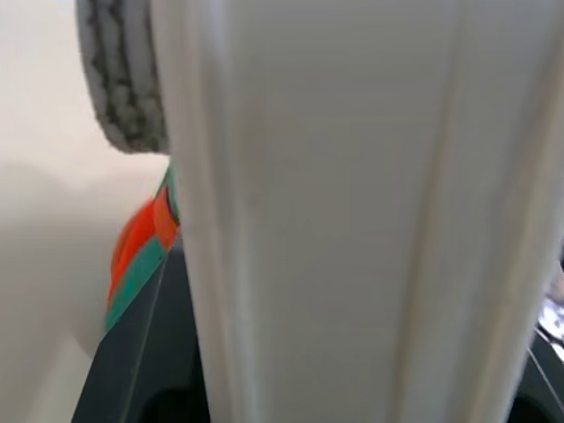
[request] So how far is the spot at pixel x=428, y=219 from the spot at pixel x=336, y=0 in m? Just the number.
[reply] 0.029
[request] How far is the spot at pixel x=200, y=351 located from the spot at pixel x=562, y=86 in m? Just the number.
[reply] 0.055
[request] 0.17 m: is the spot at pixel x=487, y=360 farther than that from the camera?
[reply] no
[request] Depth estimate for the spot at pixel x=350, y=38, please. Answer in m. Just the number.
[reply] 0.061
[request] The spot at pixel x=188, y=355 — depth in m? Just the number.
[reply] 0.065
